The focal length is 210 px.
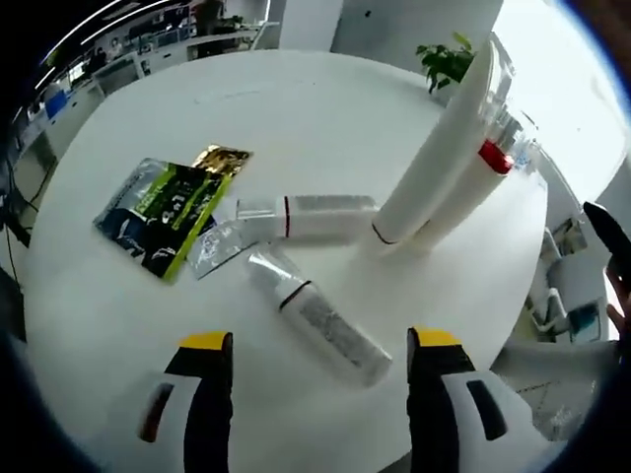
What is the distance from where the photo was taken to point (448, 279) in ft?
0.62

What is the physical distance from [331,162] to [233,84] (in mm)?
349

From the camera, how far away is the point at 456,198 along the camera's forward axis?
13.1cm

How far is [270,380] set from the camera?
120mm

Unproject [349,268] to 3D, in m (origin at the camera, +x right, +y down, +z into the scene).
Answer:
(0.025, 0.028, 0.177)

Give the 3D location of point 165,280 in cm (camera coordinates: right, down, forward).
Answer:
(-13.1, 3.7, 13.8)

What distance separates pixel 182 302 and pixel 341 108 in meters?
0.39

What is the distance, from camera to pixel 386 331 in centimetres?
15.3

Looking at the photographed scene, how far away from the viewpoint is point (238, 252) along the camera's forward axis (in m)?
0.17

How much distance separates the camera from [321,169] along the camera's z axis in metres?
0.23

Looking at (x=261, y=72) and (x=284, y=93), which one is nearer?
(x=284, y=93)

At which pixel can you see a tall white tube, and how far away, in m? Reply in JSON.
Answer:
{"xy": [434, 163], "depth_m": 0.093}

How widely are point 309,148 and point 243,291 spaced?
0.630 ft

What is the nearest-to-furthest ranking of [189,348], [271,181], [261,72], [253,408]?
[189,348]
[253,408]
[271,181]
[261,72]

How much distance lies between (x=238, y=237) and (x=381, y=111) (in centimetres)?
38.8

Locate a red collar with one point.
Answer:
(495, 158)

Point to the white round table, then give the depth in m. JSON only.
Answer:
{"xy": [325, 108], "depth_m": 0.327}

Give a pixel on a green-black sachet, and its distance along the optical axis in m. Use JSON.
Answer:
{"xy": [163, 212], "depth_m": 0.165}

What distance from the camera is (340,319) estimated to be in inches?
4.92

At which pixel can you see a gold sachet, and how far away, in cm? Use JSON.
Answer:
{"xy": [222, 158], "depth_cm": 21.7}

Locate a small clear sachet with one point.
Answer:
[217, 246]

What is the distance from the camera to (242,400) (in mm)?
107

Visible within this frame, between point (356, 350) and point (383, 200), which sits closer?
point (356, 350)
